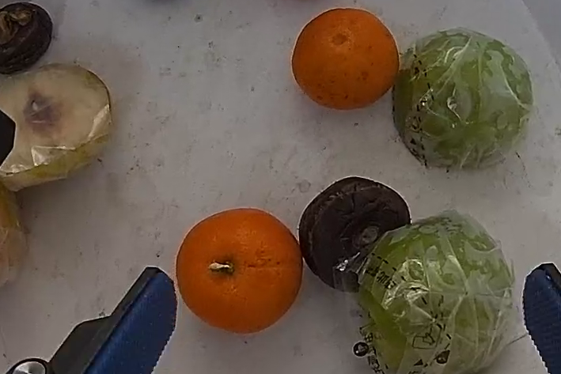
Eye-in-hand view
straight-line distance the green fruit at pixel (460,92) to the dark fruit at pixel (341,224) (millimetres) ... 67
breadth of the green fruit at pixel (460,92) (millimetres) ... 57
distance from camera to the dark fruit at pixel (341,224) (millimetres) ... 169
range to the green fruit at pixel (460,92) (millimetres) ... 181
